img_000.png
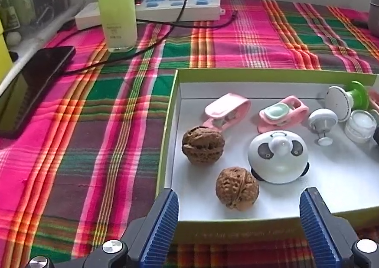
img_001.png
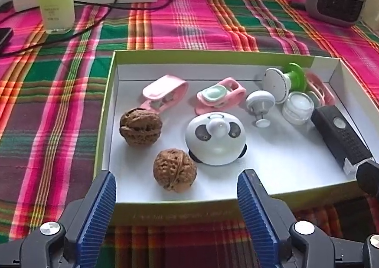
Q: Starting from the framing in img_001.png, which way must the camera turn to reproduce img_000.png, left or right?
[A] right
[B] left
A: B
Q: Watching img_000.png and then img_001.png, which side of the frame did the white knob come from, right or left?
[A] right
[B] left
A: A
